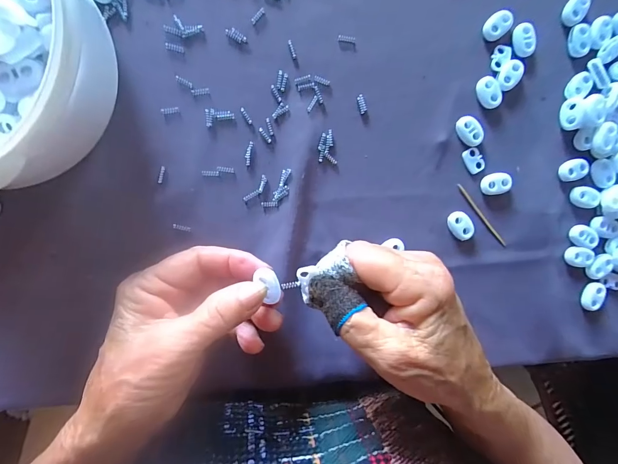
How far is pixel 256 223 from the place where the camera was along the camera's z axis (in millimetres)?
236

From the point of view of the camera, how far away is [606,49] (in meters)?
0.24

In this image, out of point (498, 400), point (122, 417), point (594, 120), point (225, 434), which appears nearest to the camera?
point (122, 417)

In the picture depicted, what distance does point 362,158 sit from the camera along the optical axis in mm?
239

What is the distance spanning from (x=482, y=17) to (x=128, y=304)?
11.82 inches

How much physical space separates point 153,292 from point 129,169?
3.52 inches

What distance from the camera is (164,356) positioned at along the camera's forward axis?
6.47 inches

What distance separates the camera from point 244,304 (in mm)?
182

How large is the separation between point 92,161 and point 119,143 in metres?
0.02

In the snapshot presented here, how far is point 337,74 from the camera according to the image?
0.23 metres

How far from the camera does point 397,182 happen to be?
0.790 feet

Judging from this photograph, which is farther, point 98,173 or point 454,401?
point 98,173

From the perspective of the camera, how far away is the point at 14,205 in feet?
0.72

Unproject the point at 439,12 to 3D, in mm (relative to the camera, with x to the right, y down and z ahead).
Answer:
(92, -154, 234)

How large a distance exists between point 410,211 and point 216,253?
0.14 meters

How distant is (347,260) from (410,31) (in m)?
0.17

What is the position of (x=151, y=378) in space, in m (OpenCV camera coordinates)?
(-0.078, 0.072, 0.164)

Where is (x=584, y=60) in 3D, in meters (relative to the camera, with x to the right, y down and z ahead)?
(0.201, -0.125, 0.242)

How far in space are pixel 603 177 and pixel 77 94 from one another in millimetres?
347

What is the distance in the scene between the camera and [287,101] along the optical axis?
23.0cm

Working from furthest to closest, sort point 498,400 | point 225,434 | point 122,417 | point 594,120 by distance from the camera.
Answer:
point 594,120 > point 225,434 > point 498,400 > point 122,417

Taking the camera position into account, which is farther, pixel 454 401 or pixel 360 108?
pixel 360 108
